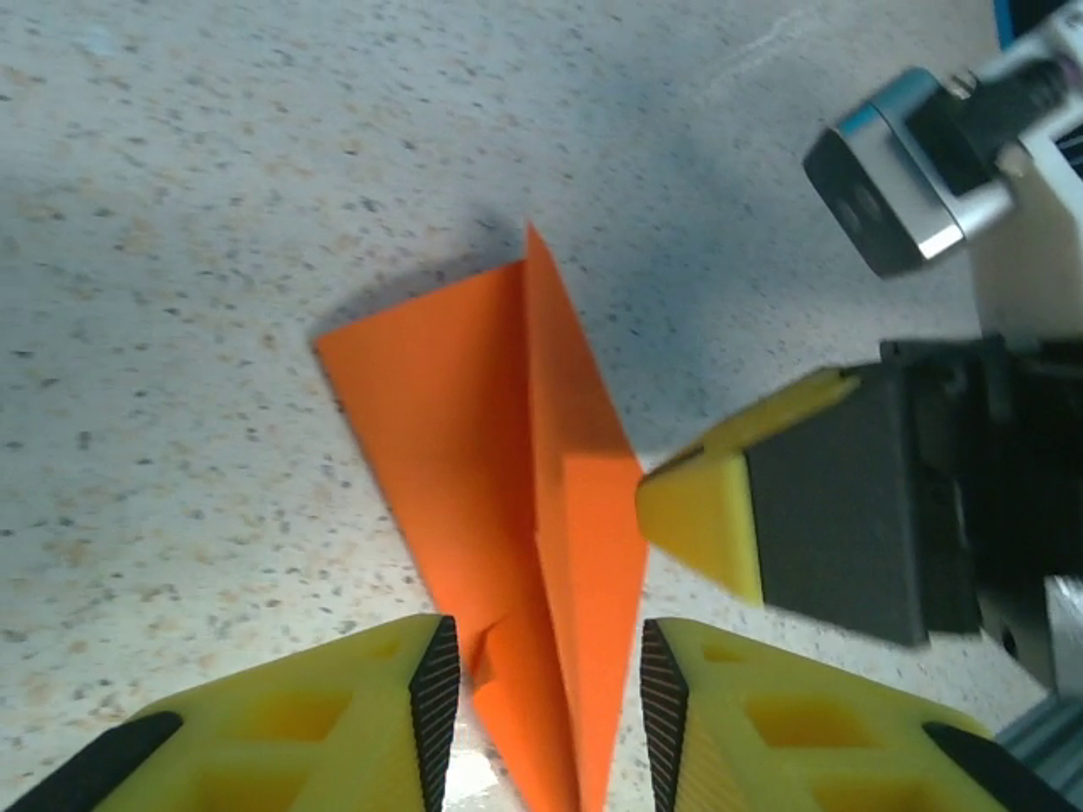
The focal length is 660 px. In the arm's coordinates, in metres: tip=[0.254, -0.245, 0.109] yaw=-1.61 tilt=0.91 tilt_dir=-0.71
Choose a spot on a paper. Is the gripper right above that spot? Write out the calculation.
Paper: pixel (510, 459)
Spot straight below the gripper: (316, 594)
Gap right in the image ≈ 0.059 m
Gap up in the image ≈ 0.039 m
Image right, in the arm's axes = (cos(yaw), sin(yaw)) = (cos(-1.61), sin(-1.61)) = (-0.039, -0.999)
Image up, in the arm's axes = (-sin(yaw), cos(yaw)) = (0.999, -0.039)
Move = gap right * image right + gap up * image up = 0.059 * (-0.039, -0.999) + 0.039 * (0.999, -0.039) = (0.037, -0.060) m
New position = tip + move = (0.254, -0.245) + (0.037, -0.060) = (0.291, -0.305) m
Distance to move = sqrt(0.037^2 + (-0.060)^2) = 0.070 m
Lined up (within 0.02 m)? 0.070 >= 0.02, so no
